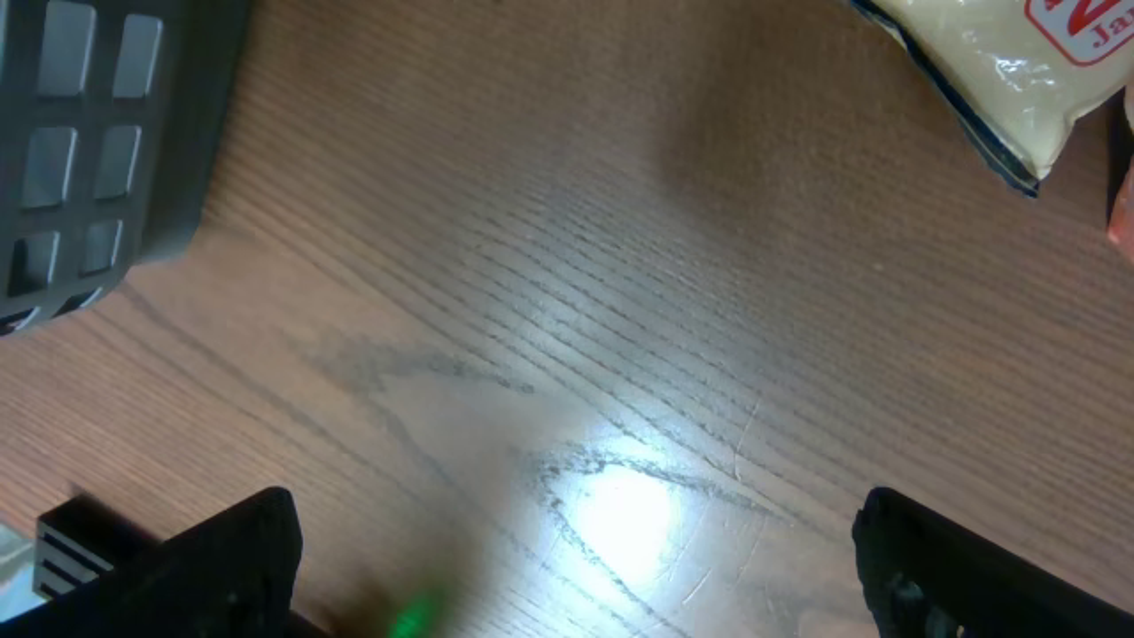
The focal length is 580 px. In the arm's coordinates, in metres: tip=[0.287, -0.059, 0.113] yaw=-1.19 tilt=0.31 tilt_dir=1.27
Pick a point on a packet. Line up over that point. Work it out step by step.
Packet: at (1025, 61)
Spot straight below the gripper: (650, 325)
Gap right in the picture ≈ 0.088 m
Gap up in the picture ≈ 0.082 m
Picture right, in the arm's axes = (cos(yaw), sin(yaw)) = (cos(-1.19), sin(-1.19)) = (0.372, -0.928)
Picture up, in the arm's axes = (-sin(yaw), cos(yaw)) = (0.928, 0.372)
Move = gap right × picture right + gap up × picture up = 0.088 × (0.372, -0.928) + 0.082 × (0.928, 0.372) = (0.109, -0.051) m
New position = tip + move = (0.287, -0.059) + (0.109, -0.051) = (0.396, -0.110) m
Length of the move = √(0.109² + (-0.051)²) = 0.120 m
Lined up to begin with (within 0.02 m)? 0.120 ≥ 0.02, so no
